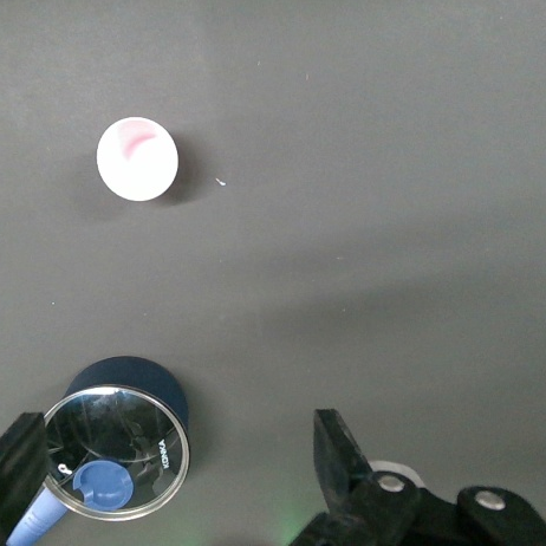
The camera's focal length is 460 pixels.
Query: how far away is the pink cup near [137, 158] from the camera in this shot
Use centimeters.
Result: Close to 50.1 cm.
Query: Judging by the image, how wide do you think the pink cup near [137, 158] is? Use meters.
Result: Around 0.076 m, I'd say.
